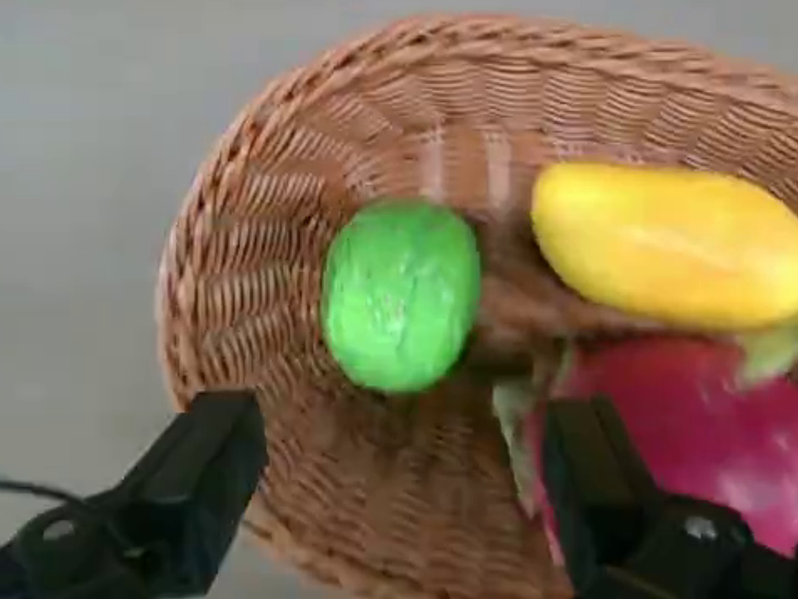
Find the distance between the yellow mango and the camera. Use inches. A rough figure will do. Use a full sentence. From the viewpoint of this photo, the yellow mango is 10 in away.
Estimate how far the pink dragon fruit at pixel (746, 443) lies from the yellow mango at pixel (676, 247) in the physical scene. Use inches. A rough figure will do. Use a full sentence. The 3D distance between the yellow mango and the pink dragon fruit comes to 3 in.
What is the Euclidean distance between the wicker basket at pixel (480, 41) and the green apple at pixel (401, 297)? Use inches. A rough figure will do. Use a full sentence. The 3D distance between the wicker basket and the green apple comes to 4 in.
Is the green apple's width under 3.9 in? yes
